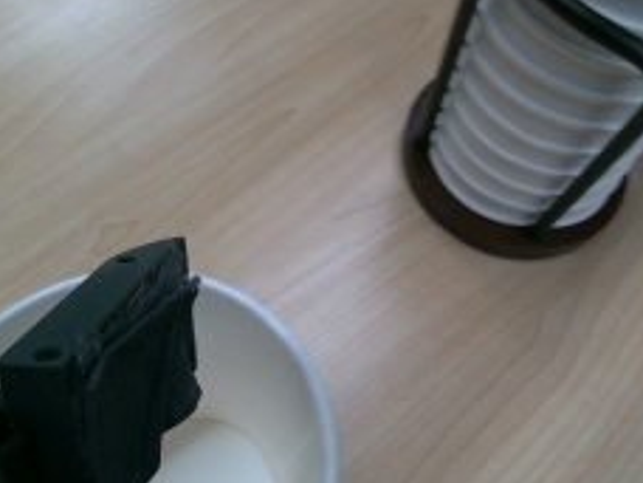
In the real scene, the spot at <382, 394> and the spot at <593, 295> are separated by 10.6 cm, point to point.
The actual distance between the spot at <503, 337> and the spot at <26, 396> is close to 21.6 cm.
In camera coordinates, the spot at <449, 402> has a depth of 24.0 cm.
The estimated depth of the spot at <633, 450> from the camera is 23.3 cm.
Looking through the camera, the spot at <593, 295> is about 26.4 cm away.
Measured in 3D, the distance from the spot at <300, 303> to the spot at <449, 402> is 7.3 cm.
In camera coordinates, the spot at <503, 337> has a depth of 25.3 cm.
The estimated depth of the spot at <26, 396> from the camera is 6.8 cm.
